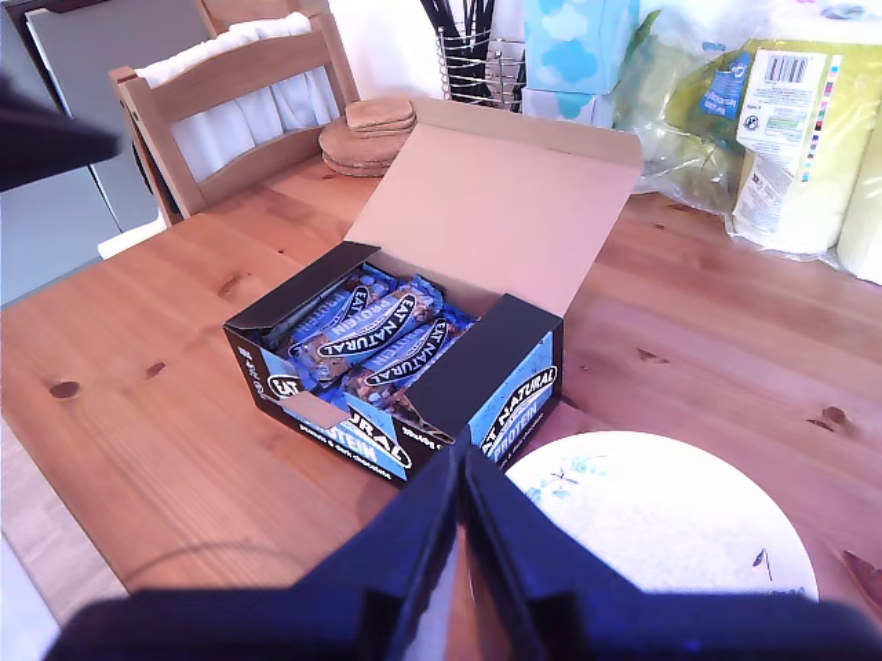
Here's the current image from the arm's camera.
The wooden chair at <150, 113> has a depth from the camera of 80.6cm.
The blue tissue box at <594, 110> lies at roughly 70.0cm from the camera.
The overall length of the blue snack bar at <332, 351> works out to 12.8cm.
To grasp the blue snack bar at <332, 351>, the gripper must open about 3.6cm.
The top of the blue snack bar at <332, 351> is 8.0cm above the table.
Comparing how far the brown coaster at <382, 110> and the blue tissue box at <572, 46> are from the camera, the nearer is the blue tissue box.
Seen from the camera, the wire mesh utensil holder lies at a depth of 85.0cm.
